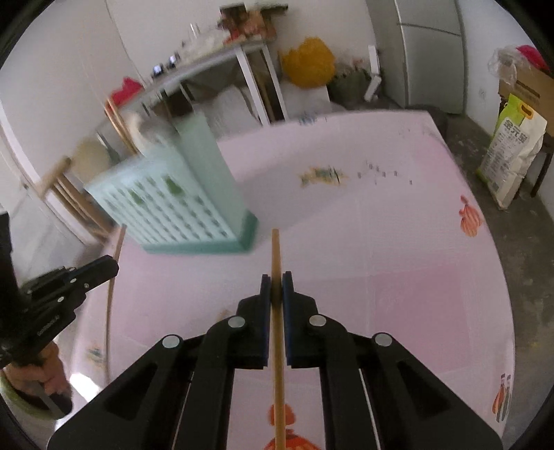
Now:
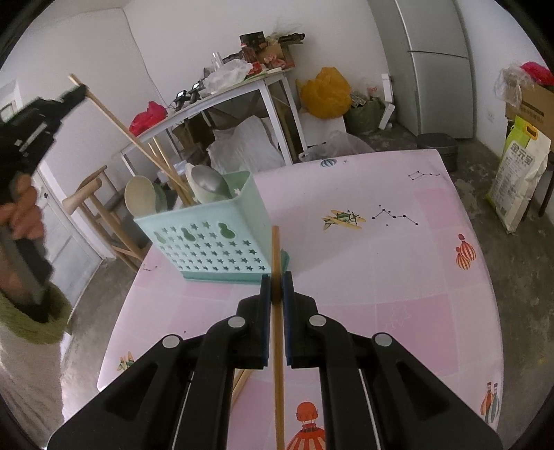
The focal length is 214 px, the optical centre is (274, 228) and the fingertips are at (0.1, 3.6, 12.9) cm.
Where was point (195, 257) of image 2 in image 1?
[150, 226]
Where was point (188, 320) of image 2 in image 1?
[148, 299]
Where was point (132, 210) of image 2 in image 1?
[81, 177]
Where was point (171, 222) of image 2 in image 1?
[118, 184]
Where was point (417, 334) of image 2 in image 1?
[420, 314]
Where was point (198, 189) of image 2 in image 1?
[144, 143]
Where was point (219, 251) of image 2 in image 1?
[172, 214]
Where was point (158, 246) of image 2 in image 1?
[112, 216]
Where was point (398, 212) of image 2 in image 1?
[388, 169]
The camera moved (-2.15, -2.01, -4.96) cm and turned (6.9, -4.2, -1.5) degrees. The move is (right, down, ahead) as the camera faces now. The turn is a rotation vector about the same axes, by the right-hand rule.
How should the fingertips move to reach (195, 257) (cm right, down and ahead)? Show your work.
Same point in image 1: (150, 226)
Lens distortion: too large to triangulate
Depth by eye ≈ 28.5 cm
Right of the camera ≈ -11.1 cm
Down from the camera ≈ 4.1 cm
Offset = (right, down, depth) - fingertips = (-11.1, 4.1, 28.5) - (0.1, 3.6, 12.9) = (-11.2, 0.5, 15.6) cm
Would closing now pinch that exact spot? no
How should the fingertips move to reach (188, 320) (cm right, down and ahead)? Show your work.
Same point in image 1: (148, 299)
Lens distortion: too large to triangulate
Depth by eye ≈ 27.7 cm
Right of the camera ≈ -12.7 cm
Down from the camera ≈ 13.5 cm
Offset = (right, down, depth) - fingertips = (-12.7, 13.5, 27.7) - (0.1, 3.6, 12.9) = (-12.8, 9.9, 14.8) cm
Would closing now pinch that exact spot? no
